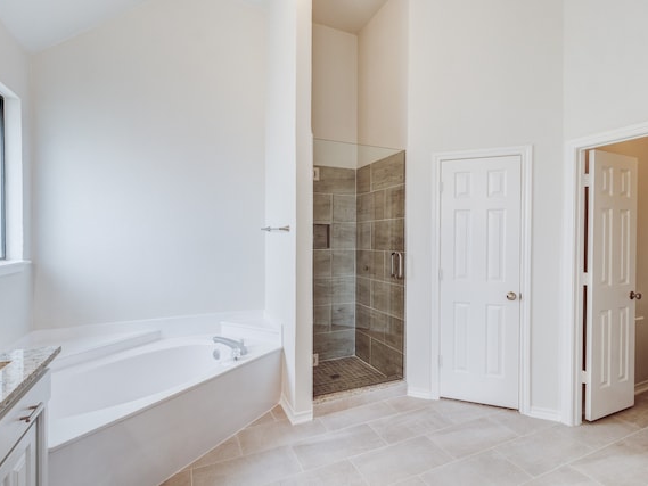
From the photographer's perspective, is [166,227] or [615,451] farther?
[166,227]

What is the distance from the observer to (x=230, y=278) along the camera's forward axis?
10.5ft

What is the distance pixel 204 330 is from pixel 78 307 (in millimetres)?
978

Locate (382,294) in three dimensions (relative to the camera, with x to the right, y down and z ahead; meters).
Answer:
(0.58, 0.51, 3.27)

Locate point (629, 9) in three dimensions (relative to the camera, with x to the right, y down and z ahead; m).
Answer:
(1.92, -1.46, 2.02)

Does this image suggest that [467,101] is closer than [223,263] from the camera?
Yes

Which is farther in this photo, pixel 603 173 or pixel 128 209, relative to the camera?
pixel 128 209

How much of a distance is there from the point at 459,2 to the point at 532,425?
3.28m

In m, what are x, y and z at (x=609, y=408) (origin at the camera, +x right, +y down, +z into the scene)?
(2.16, 1.25, 2.44)

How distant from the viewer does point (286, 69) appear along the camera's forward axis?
2.60m

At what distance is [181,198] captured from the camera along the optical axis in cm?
298

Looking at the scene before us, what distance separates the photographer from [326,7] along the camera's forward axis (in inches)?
132

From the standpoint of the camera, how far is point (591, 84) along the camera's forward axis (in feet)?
7.29

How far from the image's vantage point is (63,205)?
2.62 metres

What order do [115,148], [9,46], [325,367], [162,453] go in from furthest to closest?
[325,367], [115,148], [9,46], [162,453]

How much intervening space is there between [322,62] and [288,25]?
47.6 inches

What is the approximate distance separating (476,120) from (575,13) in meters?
0.92

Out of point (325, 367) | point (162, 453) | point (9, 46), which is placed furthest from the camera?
point (325, 367)

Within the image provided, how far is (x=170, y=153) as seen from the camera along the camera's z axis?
9.65 feet

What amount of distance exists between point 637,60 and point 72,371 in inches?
162

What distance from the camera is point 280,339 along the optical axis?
269cm

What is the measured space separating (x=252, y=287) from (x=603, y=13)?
341 cm

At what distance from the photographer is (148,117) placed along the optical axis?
112 inches
